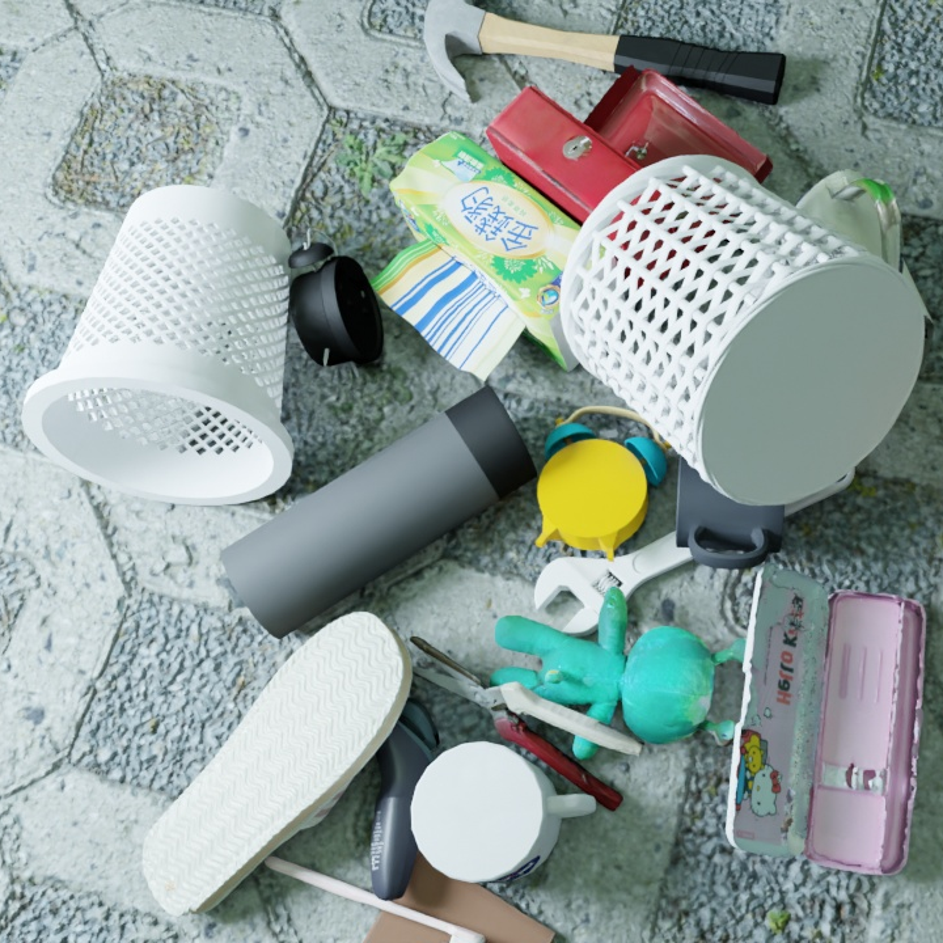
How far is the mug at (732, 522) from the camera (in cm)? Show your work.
Edges: (679, 456), (779, 549)
Actual size parallel to the image plane ≈ 10.0 cm
Size in the image = √((779 - 679)² + (549 - 456)²) = 137 px
Focal length ≈ 1200 px
Distance = focal length · actual size / size in the image = 1200 · 10.0 / 137 = 87.6 cm
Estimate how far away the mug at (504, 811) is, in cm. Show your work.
Edges: (410, 806), (596, 806)
Actual size parallel to the image plane ≈ 13.1 cm
Size in the image = 596 - 410 = 186 px
Distance = focal length · actual size / size in the image = 1200 · 13.1 / 186 = 84.5 cm
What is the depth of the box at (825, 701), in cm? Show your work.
Edges: (851, 590), (816, 864)
Actual size parallel to the image plane ≈ 19.9 cm
Size in the image = √((851 - 816)² + (864 - 590)²) = 276 px
Distance = focal length · actual size / size in the image = 1200 · 19.9 / 276 = 86.5 cm
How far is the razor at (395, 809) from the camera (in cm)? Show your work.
Edges: (417, 700), (378, 897)
Actual size parallel to the image plane ≈ 14.7 cm
Size in the image = √((417 - 378)² + (897 - 700)²) = 201 px
Distance = focal length · actual size / size in the image = 1200 · 14.7 / 201 = 87.8 cm
